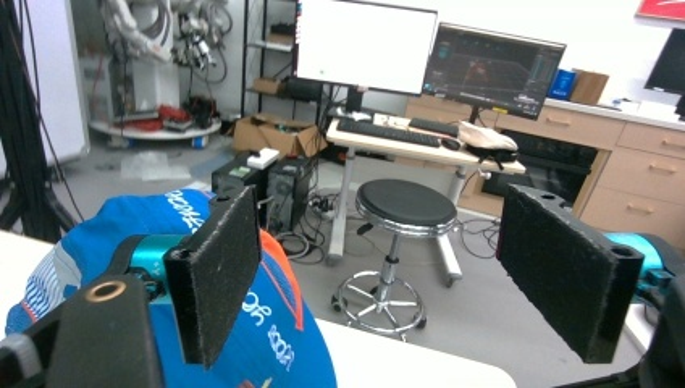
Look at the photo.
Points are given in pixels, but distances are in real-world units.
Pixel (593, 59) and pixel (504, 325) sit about 2.0 m from each other.
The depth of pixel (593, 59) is 2.3 m.
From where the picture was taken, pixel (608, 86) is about 2.4 m away.
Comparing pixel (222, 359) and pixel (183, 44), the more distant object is pixel (183, 44).
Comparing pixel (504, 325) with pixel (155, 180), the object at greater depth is pixel (155, 180).
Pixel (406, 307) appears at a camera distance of 1.5 m.
